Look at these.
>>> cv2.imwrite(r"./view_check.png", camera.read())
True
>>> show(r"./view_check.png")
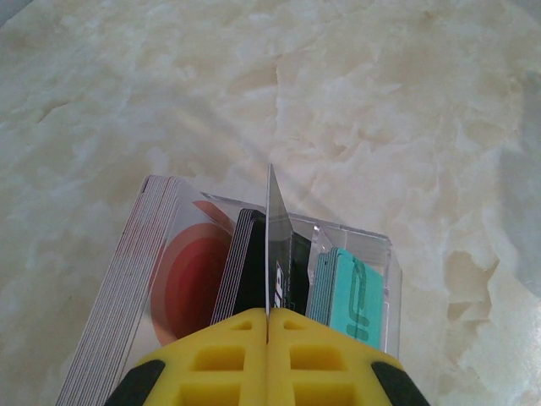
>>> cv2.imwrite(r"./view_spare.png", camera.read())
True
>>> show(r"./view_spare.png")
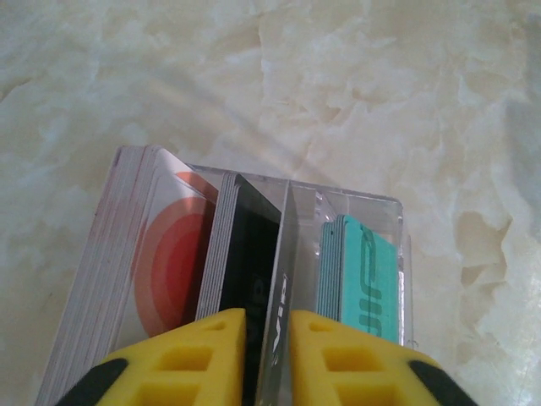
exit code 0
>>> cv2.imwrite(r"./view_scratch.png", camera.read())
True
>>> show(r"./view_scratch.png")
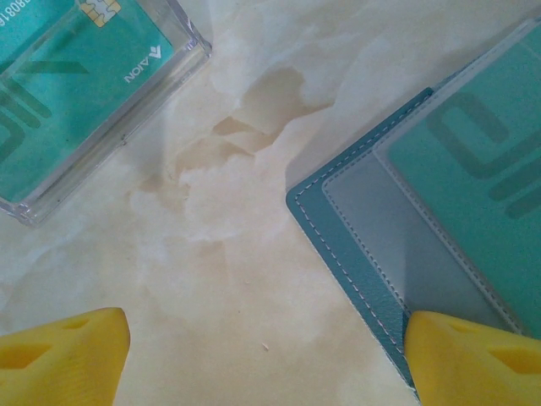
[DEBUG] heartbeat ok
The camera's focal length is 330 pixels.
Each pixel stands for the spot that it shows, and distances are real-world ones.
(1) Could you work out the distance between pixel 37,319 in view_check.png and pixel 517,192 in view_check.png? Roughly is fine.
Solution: 295 mm
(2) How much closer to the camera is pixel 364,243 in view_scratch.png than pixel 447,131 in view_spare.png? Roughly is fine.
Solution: 91 mm
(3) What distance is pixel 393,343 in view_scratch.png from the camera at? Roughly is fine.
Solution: 96 mm
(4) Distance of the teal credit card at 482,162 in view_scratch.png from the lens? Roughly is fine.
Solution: 100 mm
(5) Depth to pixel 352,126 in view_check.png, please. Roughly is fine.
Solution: 229 mm
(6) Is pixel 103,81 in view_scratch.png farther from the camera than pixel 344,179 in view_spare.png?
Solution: No
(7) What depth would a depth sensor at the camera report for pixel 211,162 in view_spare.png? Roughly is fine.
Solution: 197 mm
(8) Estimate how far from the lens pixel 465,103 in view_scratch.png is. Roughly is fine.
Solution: 108 mm
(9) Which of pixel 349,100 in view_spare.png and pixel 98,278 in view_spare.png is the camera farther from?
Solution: Pixel 349,100 in view_spare.png
